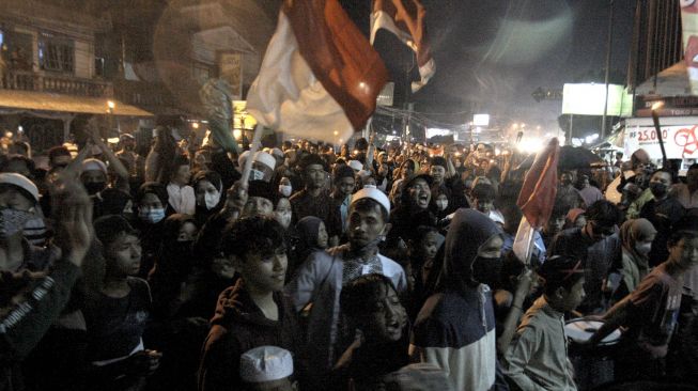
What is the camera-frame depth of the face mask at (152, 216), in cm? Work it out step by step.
Edge pixels: (138, 216), (165, 215)
Physical span parallel to the image plane: about 26.7 cm
Apparent span = sqrt((165 - 138)^2 + (216 - 215)^2) = 27 px
Focal length: about 530 px
Distance from the camera = focal length * physical span / apparent span = 530 * 26.7 / 27 = 524.1 cm
